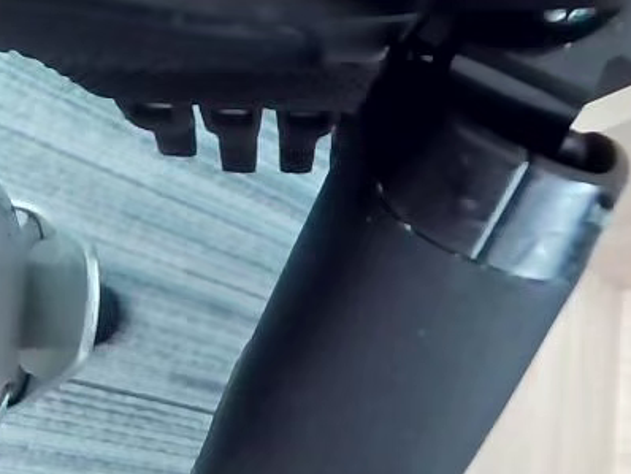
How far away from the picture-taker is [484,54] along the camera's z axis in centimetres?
5.2

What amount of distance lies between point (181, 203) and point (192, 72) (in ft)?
1.420

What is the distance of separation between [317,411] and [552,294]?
30mm

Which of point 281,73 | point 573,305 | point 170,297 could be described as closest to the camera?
point 281,73

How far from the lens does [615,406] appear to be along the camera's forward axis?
63.7 centimetres

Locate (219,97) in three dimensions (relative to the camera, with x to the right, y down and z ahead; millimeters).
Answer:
(-16, -24, 82)

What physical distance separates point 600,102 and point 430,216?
409 mm

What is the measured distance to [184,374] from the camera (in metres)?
0.457

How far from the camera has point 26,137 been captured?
42.8 centimetres

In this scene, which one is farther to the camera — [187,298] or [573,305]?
[573,305]

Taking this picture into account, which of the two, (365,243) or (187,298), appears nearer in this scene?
(365,243)

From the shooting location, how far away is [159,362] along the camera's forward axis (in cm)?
44.8

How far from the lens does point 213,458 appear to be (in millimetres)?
66

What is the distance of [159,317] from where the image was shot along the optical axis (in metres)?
0.454

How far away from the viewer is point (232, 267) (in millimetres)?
498

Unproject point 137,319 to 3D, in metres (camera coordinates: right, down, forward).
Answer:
(-0.169, 0.078, 0.445)

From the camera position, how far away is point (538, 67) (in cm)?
5.3

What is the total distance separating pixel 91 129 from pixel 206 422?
30.4cm

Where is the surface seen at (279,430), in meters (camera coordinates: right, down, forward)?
(-0.004, 0.024, 0.057)

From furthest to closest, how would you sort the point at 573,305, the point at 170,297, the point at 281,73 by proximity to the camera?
1. the point at 573,305
2. the point at 170,297
3. the point at 281,73

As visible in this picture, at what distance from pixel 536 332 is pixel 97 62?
0.062 meters

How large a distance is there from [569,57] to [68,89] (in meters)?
0.490

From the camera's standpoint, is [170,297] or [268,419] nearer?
[268,419]
